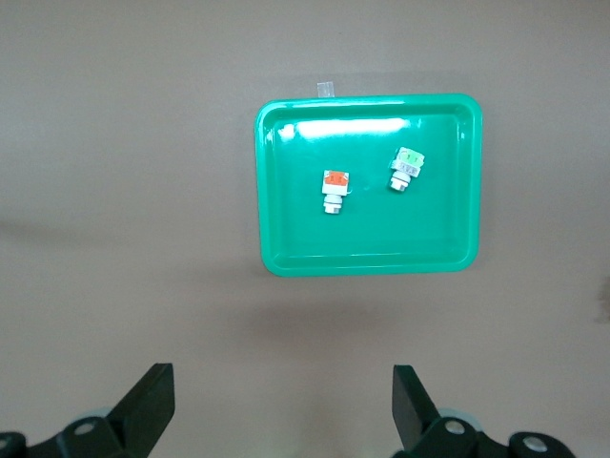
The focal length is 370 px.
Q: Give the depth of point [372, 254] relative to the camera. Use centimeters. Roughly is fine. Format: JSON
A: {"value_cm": 60}
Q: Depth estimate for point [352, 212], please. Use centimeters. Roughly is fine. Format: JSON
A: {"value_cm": 59}
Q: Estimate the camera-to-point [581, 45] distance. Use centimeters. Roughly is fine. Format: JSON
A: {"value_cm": 54}
